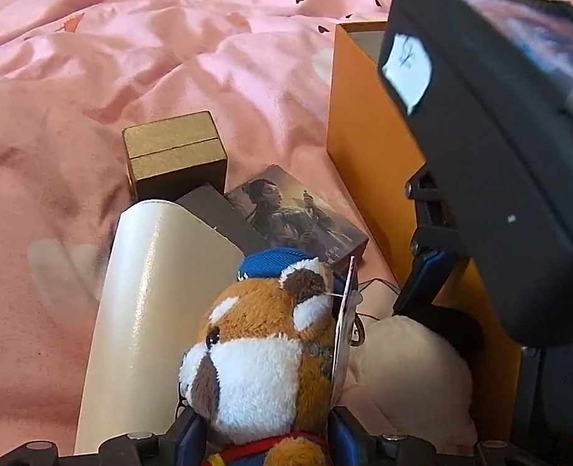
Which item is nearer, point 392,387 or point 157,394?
point 157,394

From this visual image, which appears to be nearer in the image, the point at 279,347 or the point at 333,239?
the point at 279,347

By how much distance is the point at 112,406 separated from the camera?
146 mm

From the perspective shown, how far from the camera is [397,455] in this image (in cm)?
9.2

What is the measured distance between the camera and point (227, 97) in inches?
14.85

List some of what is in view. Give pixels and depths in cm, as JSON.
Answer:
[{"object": "orange cardboard box", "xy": [369, 141], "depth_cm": 30.1}, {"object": "matt gold box", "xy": [174, 151], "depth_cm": 27.7}, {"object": "fuzzy plush red panda", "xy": [264, 365], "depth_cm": 12.8}]

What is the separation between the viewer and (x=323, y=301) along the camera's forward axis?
0.14 meters

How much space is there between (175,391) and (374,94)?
212 millimetres

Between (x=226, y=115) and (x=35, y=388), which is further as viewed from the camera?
(x=226, y=115)

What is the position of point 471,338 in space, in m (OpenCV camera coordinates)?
(0.091, 0.049, 0.209)

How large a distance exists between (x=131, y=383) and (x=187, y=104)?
26.2cm

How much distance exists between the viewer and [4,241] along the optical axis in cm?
19.3

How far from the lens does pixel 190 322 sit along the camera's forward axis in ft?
0.57

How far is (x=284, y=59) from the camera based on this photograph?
40.7cm

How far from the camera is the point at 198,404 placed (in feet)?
0.43

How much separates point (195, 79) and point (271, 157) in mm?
105

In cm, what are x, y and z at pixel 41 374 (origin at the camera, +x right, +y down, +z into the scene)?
(-9.9, 5.4, 16.1)

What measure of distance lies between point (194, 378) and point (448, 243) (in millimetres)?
116
